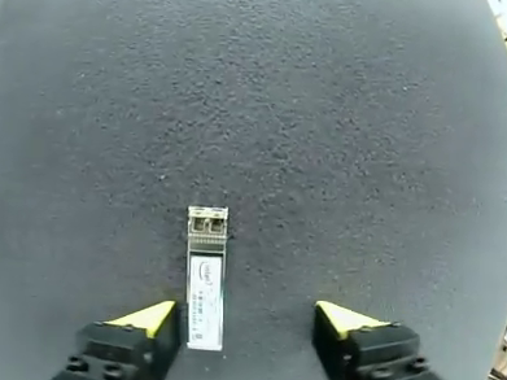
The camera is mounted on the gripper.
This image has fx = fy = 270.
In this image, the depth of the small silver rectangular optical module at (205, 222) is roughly 10 cm.
